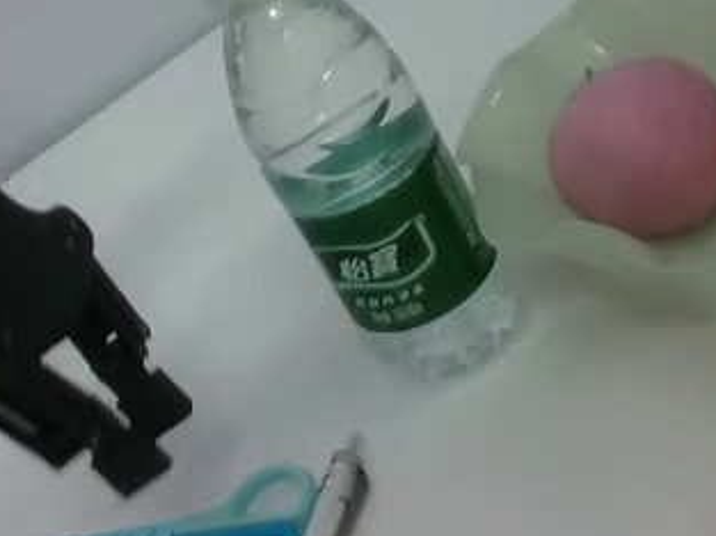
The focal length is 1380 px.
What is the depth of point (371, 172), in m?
0.453
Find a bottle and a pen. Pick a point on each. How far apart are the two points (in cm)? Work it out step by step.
Bottle: pixel (335, 124), depth ~ 44.7 cm
Pen: pixel (346, 484), depth ~ 46.3 cm
Difference across the image ~ 12.0 cm
Depth difference = 46.3 - 44.7 = 1.6 cm
Straight-line distance = sqrt(difference across the image**2 + depth difference**2) = sqrt(12.0**2 + 1.6**2) = 12.1 cm
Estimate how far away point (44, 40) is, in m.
0.866
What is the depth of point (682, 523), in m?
0.397
